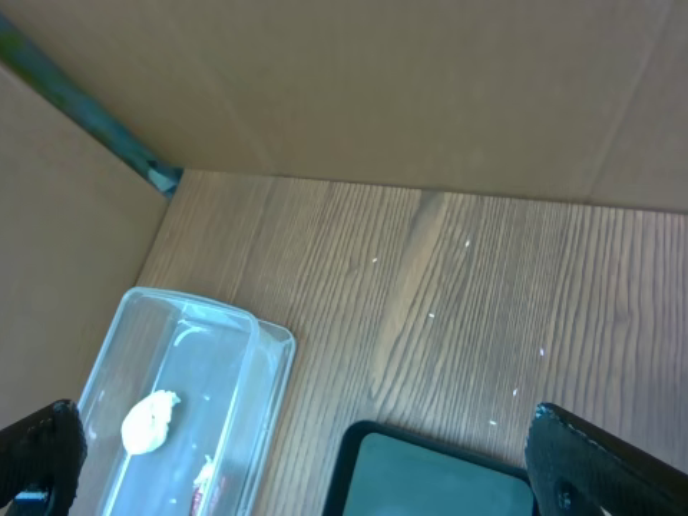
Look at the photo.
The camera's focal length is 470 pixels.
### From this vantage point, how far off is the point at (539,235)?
53.2 centimetres

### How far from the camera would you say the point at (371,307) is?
55.3 centimetres

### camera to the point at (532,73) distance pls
37.0 centimetres

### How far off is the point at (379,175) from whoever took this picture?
59.0 centimetres

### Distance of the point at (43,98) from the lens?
51.1 centimetres

